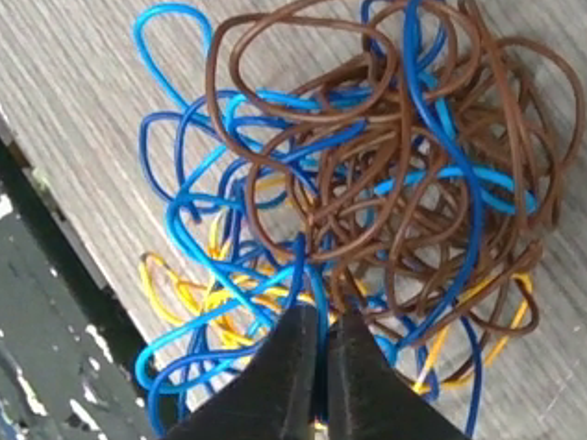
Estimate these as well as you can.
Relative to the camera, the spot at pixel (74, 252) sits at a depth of 10.6 inches.
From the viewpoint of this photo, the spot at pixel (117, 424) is 10.6 inches away.
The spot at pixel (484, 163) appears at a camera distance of 6.4 inches.
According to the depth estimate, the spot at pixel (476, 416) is 8.1 inches from the camera.
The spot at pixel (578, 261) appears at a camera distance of 7.4 inches.
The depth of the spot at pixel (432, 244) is 6.8 inches.
